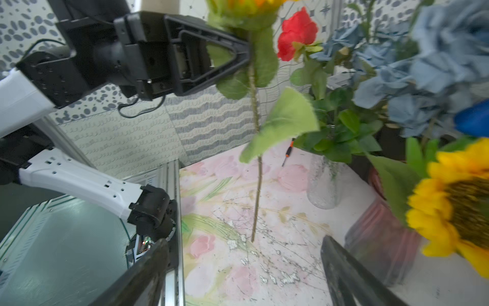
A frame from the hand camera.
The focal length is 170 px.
For pointing at the red fabric flower @ column 299, row 28, the required shift in the wrist image is up.
Moving straight along its axis, the tool tip reaches the level of the pink vase @ column 382, row 243 after 5 inches.
The distance between the lens and the red fabric flower @ column 299, row 28 is 12 inches.
